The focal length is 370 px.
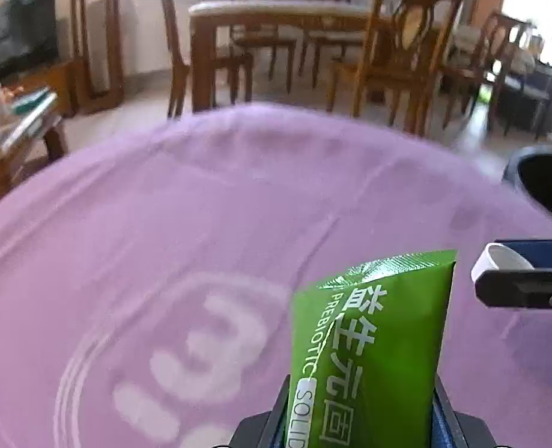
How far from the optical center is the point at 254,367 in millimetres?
166

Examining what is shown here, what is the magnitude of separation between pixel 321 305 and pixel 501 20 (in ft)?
9.790

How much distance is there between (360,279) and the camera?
97 millimetres

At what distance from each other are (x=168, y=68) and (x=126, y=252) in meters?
3.267

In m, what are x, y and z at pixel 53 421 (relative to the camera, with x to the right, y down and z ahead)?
(-0.116, 0.086, 0.140)

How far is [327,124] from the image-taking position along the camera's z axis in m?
0.384

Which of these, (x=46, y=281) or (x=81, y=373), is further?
(x=46, y=281)

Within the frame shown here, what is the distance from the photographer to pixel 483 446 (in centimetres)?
6.4

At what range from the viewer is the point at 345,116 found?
2.334 m

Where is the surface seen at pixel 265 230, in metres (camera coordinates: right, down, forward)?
(-0.007, 0.004, 0.250)

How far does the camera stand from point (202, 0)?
2.762 m

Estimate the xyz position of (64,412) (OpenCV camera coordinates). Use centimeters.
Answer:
(-11.1, 8.3, 14.5)

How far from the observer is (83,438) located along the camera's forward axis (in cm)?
13.5

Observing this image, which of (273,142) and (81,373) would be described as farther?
(273,142)

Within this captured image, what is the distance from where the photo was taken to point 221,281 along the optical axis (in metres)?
0.213

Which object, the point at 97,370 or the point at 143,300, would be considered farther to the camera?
the point at 143,300

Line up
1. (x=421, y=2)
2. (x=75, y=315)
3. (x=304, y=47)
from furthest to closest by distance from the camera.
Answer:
(x=304, y=47) → (x=421, y=2) → (x=75, y=315)

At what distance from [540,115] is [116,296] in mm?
3267

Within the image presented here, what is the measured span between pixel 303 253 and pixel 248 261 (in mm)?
35

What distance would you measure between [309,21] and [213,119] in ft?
5.166

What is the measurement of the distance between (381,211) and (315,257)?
75 millimetres

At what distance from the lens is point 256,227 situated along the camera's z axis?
0.829 feet

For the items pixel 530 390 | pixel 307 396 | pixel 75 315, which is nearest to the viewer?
pixel 307 396
